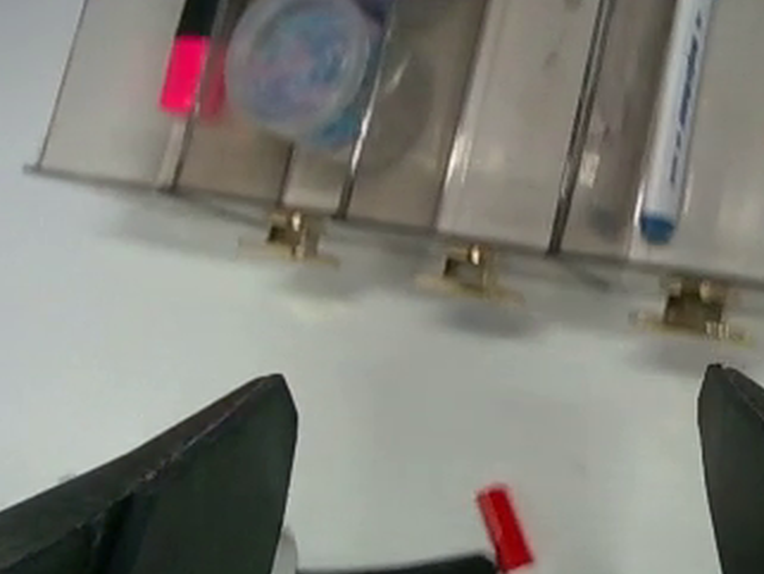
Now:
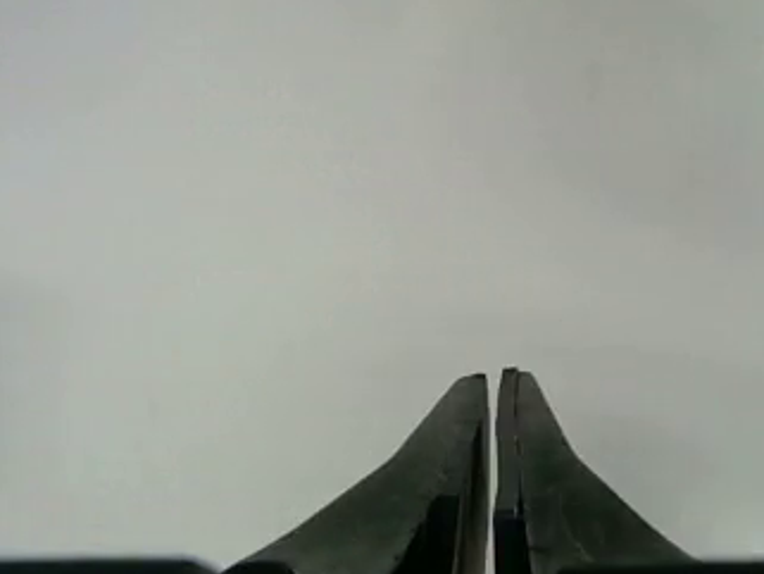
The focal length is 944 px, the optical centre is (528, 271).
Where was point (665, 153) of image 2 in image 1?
[635, 534]
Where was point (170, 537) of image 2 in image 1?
out of view
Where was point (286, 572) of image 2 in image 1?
on the gripper
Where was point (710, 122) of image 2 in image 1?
[668, 506]
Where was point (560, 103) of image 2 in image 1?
[548, 494]
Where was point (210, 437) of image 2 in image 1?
out of view
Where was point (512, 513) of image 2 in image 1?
on the gripper
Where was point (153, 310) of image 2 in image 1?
out of view
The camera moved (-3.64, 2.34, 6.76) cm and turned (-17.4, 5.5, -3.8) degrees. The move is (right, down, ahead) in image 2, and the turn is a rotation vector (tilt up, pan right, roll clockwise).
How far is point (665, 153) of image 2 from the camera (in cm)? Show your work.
In image 1: (635, 534)
Lens distortion: small
Without the rotation = (635, 534) rotated by (17.4, -5.5, 3.8) degrees = (533, 243)
Parallax in x = 533 − 665 = -132 px
Pixels from centre = 533 − 528 = 5 px
Depth = (focal length × move right − pixels from centre × move ahead) ÷ parallax = (944 × (-3.64) − 5 × 6.76) ÷ (-132) = (-3436.16 − 33.8) ÷ (-132) = -3469.96 ÷ (-132) = 26.3 cm
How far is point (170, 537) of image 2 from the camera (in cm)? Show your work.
In image 1: out of view, so can't triangulate
Estimated depth ≈ 32.2 cm
